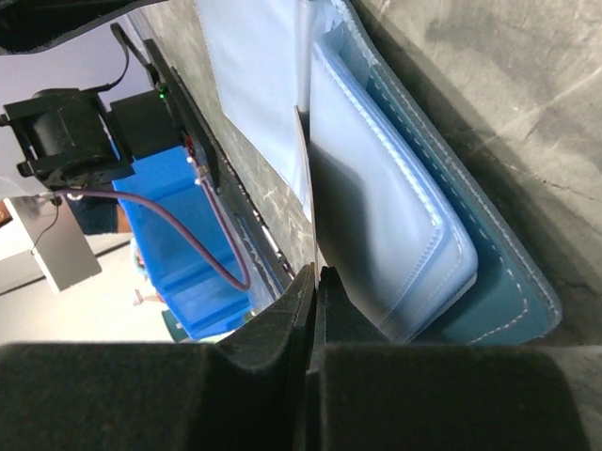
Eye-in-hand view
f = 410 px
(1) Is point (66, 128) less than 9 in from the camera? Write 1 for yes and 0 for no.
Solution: 0
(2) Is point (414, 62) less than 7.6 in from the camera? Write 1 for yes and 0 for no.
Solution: 1
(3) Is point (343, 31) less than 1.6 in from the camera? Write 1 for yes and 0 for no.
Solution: 0
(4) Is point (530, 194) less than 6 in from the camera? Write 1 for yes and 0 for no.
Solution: 1
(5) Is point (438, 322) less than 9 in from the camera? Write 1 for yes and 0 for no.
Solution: 1
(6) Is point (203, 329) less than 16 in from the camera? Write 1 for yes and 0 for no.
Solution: 0
